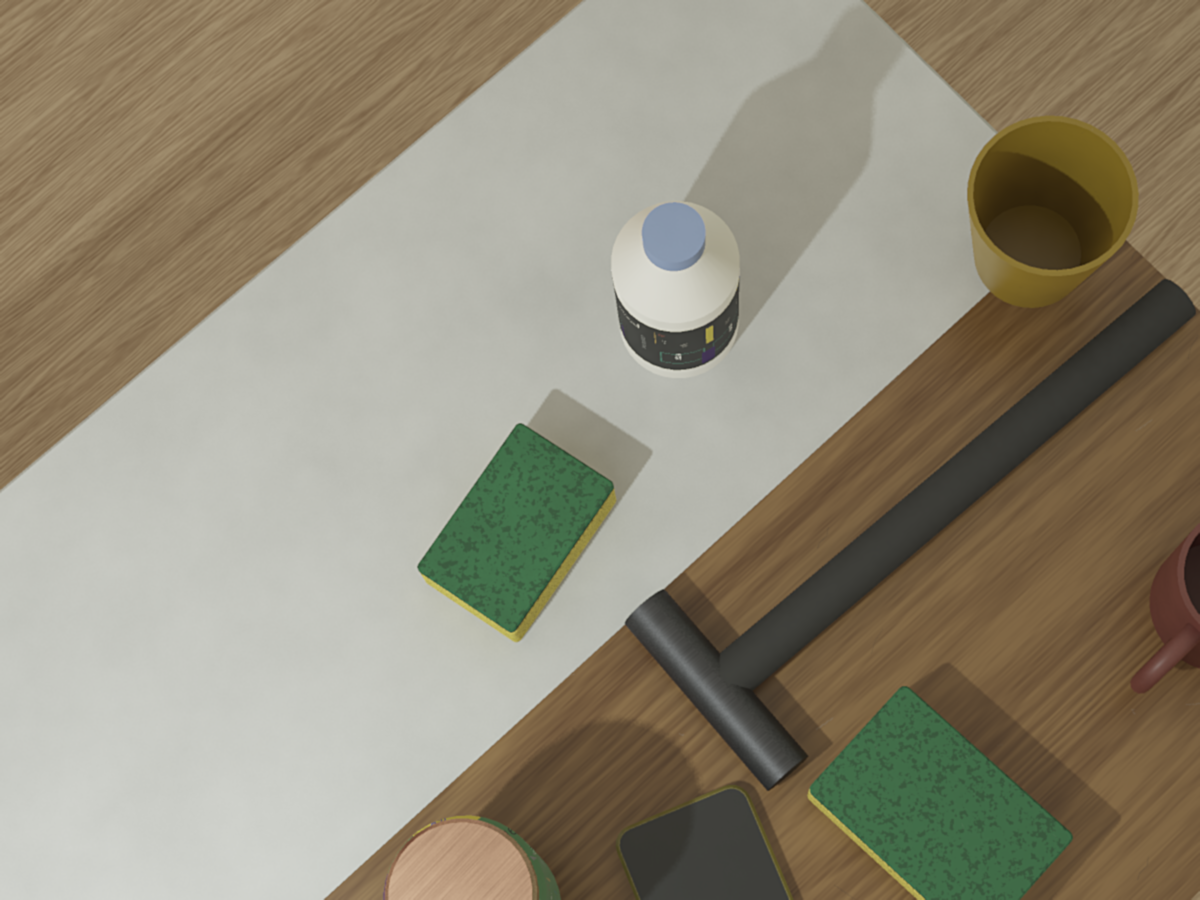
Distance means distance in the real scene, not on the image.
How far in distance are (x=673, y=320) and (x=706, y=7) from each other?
9.10 inches

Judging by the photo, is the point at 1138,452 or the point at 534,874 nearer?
the point at 534,874

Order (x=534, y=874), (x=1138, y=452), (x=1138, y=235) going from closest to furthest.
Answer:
(x=534, y=874)
(x=1138, y=452)
(x=1138, y=235)

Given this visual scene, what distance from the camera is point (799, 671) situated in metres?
1.187

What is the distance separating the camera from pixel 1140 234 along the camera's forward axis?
77.47 inches

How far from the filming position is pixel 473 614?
1199 mm

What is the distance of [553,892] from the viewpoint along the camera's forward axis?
1.109 meters

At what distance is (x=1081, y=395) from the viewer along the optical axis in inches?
46.87

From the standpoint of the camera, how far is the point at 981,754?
1.141 m

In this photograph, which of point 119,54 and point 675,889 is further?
point 119,54

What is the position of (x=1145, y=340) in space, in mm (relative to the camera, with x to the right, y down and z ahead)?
(277, -56, 1196)

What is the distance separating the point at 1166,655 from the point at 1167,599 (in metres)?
0.038

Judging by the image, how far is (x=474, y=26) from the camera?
80.51 inches

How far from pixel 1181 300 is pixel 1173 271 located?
0.785m

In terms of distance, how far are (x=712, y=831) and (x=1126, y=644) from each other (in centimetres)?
22.9

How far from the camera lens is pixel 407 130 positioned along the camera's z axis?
6.641 ft

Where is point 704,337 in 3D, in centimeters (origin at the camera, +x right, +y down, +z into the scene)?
(5.2, -5.6, 116.8)
